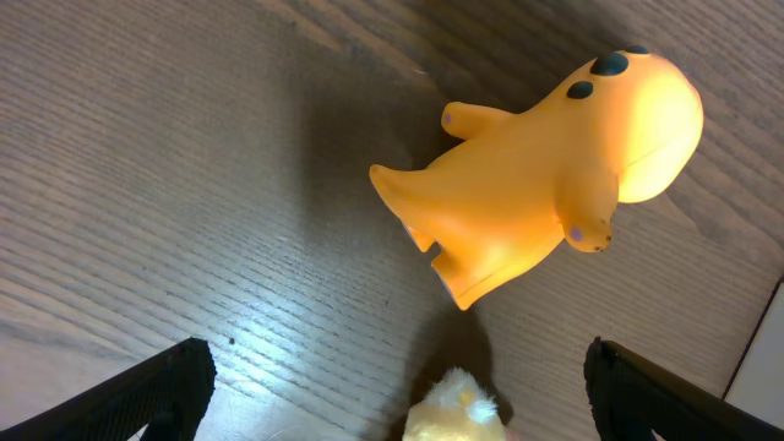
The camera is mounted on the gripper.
Is the yellow duck plush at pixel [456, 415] within reach for the gripper fingertips if they can only go 20 cm in a straight line? (Y/N) Y
Which lateral direction should the orange toy be displaced in so that it is horizontally centred in the frame, the camera remaining stationary? left
Quick one: in the image, is the orange toy down or up from the yellow duck plush? up
